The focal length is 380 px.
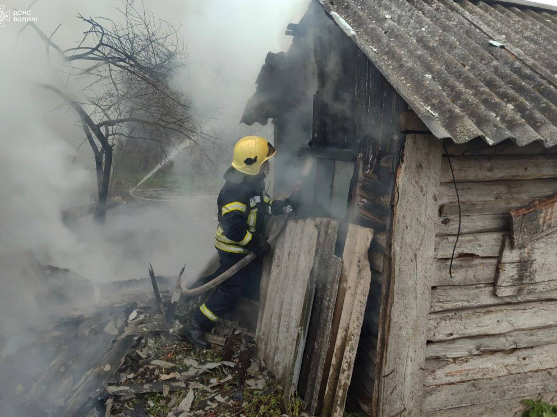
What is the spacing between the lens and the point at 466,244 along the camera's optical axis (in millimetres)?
3284

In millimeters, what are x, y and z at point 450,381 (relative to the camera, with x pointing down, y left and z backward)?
(1573, -1560, -3475)

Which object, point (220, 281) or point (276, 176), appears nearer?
point (220, 281)

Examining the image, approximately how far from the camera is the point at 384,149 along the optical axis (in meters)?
3.29

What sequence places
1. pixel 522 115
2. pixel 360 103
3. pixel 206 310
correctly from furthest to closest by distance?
1. pixel 206 310
2. pixel 360 103
3. pixel 522 115

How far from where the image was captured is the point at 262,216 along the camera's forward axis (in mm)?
4552

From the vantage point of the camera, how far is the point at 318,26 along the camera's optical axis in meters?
4.52

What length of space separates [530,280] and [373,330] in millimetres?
1501

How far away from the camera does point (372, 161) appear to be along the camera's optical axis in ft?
11.4

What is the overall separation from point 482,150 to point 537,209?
0.79 metres

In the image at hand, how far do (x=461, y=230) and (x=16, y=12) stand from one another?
8.88 m

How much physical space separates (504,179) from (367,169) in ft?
3.74

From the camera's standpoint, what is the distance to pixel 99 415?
11.5 feet

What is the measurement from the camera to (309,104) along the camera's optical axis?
227 inches

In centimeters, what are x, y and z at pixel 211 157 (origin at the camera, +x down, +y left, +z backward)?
(-205, 267, -1533)

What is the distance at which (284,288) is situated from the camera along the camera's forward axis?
4229mm

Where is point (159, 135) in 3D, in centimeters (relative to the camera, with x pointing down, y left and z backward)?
(-167, 272, -874)

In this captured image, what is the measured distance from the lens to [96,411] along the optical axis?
3543 millimetres

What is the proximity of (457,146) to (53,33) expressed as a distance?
7.89m

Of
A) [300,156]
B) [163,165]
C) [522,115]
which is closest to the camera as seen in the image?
[522,115]

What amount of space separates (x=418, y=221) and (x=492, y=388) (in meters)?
1.90

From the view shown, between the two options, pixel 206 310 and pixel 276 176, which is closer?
pixel 206 310

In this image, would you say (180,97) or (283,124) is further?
(180,97)
